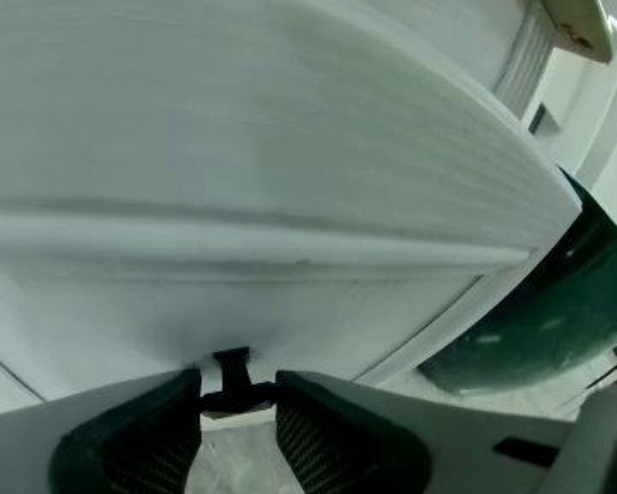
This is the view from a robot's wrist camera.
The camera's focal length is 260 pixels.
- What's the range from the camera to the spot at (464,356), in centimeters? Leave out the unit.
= 75.2
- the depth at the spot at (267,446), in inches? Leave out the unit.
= 19.2
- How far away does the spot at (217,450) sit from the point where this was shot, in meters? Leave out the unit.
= 0.445
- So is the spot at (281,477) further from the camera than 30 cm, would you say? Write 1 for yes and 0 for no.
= 1
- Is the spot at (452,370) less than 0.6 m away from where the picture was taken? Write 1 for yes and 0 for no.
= 0
